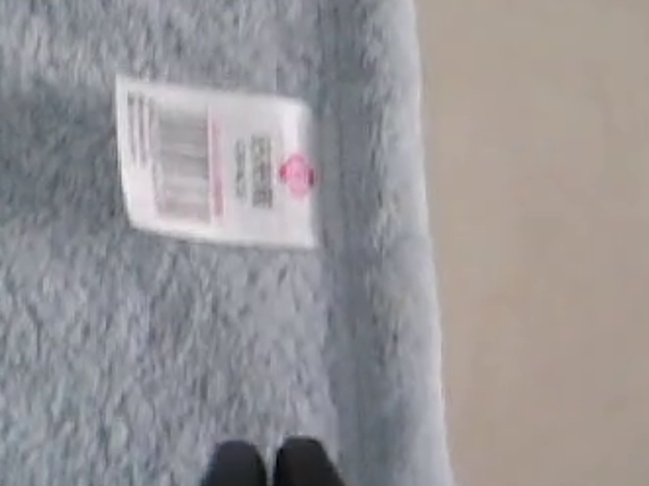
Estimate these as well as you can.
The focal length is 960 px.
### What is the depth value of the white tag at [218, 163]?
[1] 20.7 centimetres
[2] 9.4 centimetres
[1]

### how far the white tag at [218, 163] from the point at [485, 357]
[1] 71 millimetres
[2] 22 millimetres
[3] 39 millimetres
[1]

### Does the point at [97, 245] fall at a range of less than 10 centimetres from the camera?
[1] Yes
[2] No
[2]

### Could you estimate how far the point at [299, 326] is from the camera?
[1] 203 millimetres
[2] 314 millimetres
[1]

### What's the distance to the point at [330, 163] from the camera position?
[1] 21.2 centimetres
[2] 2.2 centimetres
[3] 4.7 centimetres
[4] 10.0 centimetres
[1]

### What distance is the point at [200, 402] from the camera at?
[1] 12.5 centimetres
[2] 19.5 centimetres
[2]

